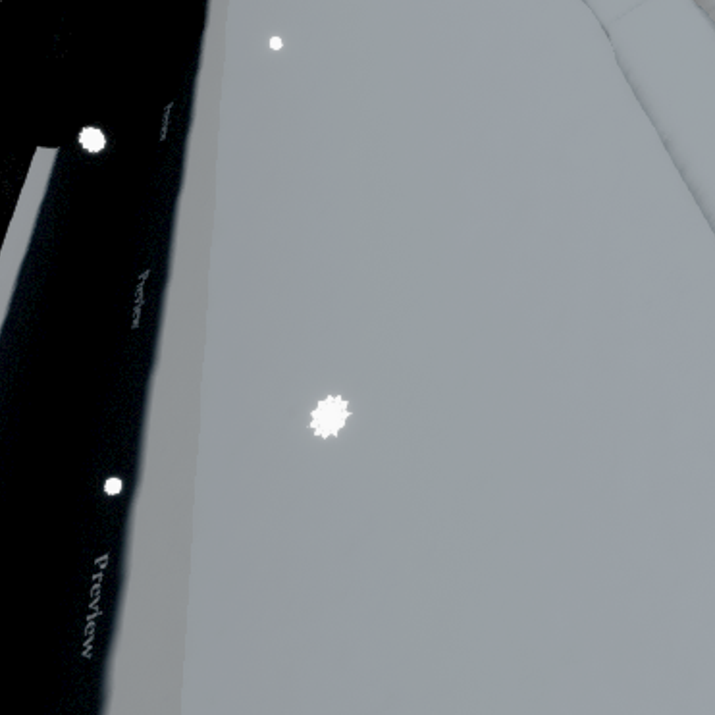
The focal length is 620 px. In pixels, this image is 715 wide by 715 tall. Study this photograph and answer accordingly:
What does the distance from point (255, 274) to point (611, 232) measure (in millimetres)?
2051

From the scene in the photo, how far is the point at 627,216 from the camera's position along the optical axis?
2.24 m

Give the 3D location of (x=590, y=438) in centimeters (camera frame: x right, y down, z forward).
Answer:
(76, 27, 192)

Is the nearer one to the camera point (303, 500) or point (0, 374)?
point (303, 500)

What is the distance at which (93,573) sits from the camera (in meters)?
4.09

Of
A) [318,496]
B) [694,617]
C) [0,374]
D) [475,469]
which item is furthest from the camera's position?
[0,374]

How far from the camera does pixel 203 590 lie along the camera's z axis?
2700 mm

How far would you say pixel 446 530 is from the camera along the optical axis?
6.86 feet

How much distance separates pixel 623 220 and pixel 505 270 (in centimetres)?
48

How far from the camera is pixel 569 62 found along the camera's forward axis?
9.29 ft

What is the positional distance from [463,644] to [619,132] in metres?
2.05

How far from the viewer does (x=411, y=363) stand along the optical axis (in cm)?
257

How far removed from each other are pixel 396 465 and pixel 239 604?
876mm

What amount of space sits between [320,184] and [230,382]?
1.26 m

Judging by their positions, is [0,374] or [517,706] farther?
[0,374]

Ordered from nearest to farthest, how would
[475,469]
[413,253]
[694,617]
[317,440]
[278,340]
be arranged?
1. [694,617]
2. [475,469]
3. [317,440]
4. [413,253]
5. [278,340]

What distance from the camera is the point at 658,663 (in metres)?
1.50

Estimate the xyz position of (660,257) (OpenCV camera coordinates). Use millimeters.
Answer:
(1059, -348, 2076)

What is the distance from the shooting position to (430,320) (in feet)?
8.58

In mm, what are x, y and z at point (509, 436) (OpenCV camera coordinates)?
(541, 282, 2111)

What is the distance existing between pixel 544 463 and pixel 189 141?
5547mm

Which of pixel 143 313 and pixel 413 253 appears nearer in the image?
pixel 413 253

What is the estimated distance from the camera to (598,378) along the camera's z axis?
6.58 ft
